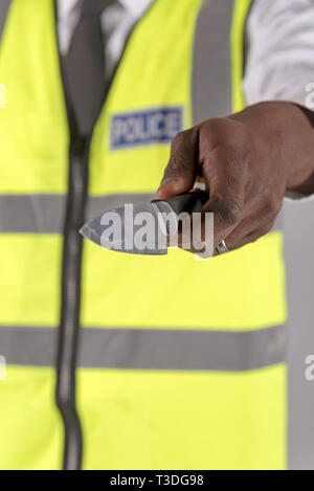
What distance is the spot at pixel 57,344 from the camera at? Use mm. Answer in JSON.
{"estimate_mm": 1180}
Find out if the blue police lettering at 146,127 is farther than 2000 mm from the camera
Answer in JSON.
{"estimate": false}
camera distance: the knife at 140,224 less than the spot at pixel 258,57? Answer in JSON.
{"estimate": true}
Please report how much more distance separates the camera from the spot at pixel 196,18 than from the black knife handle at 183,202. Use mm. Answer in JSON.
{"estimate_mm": 445}
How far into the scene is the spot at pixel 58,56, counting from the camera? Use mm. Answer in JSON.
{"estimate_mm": 1178}
